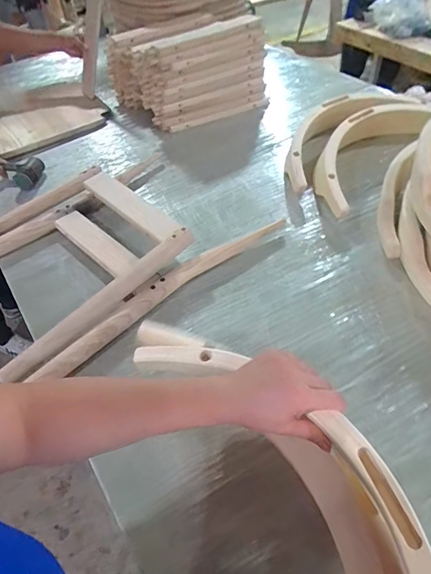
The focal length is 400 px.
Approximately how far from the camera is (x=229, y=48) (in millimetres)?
1228

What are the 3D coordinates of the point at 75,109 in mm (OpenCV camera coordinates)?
(-422, -532, 1261)

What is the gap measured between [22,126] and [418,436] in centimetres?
126.6

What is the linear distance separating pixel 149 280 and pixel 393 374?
448 millimetres

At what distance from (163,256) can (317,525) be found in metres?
0.504

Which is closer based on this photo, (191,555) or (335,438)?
(335,438)

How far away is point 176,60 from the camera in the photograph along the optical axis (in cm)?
114.3

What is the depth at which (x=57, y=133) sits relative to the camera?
48.10 inches

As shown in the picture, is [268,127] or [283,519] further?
[268,127]

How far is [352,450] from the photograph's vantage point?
373 millimetres

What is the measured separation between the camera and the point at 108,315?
2.247 feet

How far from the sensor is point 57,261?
2.816 ft

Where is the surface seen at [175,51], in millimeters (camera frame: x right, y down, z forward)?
(-109, -630, 1136)

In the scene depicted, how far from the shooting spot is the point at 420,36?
66.02 inches

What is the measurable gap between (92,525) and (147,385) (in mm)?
1074

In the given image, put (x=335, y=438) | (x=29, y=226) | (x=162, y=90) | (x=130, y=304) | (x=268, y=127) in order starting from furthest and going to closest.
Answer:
(x=268, y=127) > (x=162, y=90) > (x=29, y=226) > (x=130, y=304) > (x=335, y=438)

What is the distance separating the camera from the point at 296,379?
404mm

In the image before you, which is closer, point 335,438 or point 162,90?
point 335,438

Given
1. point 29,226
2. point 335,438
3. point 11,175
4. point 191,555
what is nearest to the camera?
point 335,438

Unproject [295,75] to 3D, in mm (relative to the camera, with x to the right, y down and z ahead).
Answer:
(285, -756, 1523)

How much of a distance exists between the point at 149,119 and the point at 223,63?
268mm

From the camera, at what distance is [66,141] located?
117.2 centimetres

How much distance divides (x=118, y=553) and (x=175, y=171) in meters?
1.117
